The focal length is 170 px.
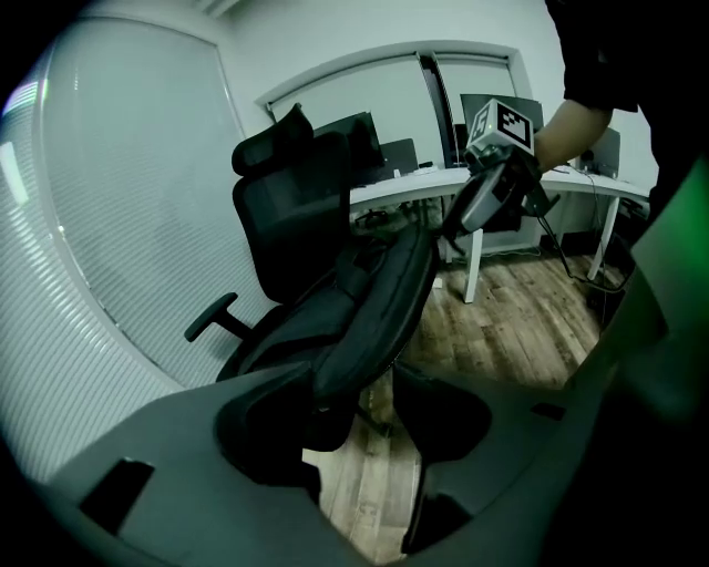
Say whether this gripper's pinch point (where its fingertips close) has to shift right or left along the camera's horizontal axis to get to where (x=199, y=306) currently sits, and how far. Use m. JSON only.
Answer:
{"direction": "left", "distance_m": 0.734}

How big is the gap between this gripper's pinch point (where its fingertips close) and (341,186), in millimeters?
508

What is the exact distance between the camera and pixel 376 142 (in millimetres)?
955

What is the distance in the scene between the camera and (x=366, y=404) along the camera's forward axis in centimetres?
77.6

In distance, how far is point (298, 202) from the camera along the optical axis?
0.541 metres

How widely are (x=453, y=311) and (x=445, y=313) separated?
62 millimetres

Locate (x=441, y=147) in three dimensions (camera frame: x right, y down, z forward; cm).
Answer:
(80.1, -121.7, 118.5)

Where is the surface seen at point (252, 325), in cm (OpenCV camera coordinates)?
(-61.8, 27.0, 90.9)

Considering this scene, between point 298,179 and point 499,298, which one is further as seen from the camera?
point 499,298

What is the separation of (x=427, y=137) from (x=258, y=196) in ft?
4.987

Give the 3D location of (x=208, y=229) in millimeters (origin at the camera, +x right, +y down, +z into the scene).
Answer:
(-766, -270, 701)

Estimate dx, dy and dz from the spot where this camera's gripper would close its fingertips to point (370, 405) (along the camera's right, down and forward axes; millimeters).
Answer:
(82, 615, 657)

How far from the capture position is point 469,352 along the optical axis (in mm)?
840

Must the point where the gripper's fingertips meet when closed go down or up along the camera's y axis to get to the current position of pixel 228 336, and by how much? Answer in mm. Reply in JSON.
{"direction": "down", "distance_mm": 240}

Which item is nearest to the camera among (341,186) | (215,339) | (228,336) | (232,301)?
(341,186)

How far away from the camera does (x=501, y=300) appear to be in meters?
1.010

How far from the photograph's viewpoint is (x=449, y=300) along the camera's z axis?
1191mm

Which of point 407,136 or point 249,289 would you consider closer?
point 249,289

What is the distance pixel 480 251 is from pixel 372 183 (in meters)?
0.921

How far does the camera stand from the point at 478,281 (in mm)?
1228

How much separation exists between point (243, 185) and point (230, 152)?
64.6 cm

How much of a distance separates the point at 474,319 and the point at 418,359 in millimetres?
493

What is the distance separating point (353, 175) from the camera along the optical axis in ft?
3.884

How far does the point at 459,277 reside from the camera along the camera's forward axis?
1.343 metres

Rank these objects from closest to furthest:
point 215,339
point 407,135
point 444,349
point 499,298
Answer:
point 215,339 < point 444,349 < point 499,298 < point 407,135

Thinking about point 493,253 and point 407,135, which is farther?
point 493,253

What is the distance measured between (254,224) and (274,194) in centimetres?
16.0
